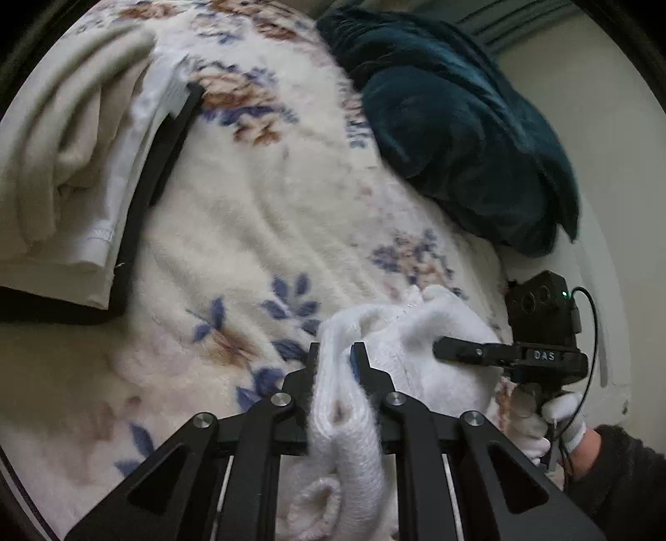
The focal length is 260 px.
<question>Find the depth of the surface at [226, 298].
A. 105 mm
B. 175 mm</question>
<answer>B</answer>
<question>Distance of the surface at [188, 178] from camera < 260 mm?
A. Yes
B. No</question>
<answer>A</answer>
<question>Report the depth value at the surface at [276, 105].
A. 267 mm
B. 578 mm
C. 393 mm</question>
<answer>A</answer>
